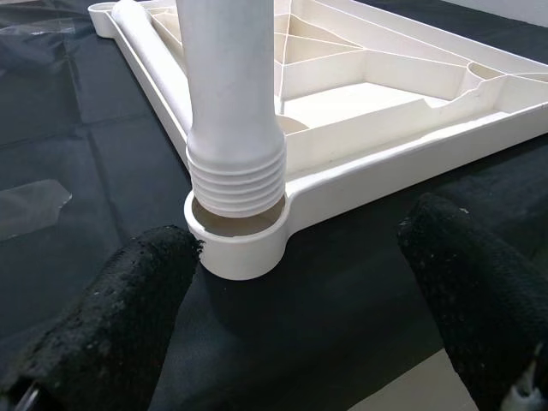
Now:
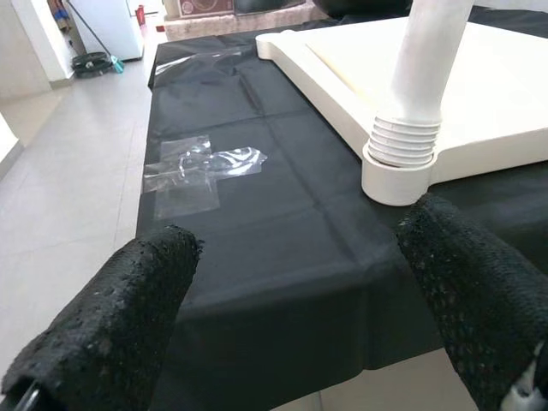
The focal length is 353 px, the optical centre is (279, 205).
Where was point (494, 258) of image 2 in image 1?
on the gripper
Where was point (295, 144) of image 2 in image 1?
[120, 170]
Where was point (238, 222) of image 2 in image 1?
out of view
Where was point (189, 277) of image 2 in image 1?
on the gripper
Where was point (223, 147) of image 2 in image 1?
[12, 181]
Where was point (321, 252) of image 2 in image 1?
hidden
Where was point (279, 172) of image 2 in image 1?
[84, 223]
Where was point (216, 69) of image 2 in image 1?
[34, 51]
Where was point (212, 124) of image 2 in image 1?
[7, 141]
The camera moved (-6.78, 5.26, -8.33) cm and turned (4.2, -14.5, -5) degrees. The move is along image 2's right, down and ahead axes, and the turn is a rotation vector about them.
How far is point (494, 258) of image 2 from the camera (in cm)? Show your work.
Same point in image 1: it moves with the camera, so can't triangulate
Estimated depth ≈ 6.9 cm
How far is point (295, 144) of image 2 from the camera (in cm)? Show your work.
Same point in image 1: (120, 170)
Lens distortion: small
Corrected for the turn = (120, 170) rotated by (-4.2, 14.5, 5) degrees = (221, 189)
Shift in x = 221 - 295 = -74 px
Pixels from centre = 221 - 279 = -58 px
Depth = (focal length × move right - pixels from centre × move ahead) / shift = (353 × (-6.78) - (-58) × (-8.33)) / (-74) = (-2393.34 - 483.14) / (-74) = -2876.48 / (-74) = 38.9 cm
